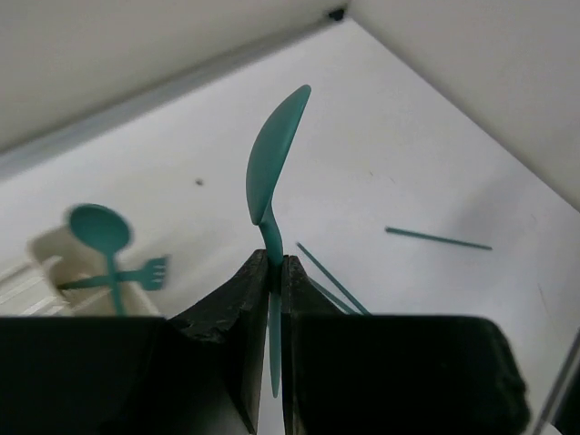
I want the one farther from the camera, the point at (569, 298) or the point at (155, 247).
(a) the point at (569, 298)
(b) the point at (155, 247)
(a) the point at (569, 298)
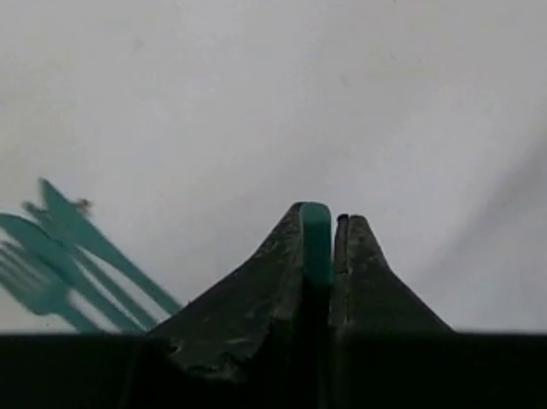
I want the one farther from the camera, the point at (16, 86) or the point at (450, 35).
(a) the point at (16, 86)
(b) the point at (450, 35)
(b) the point at (450, 35)
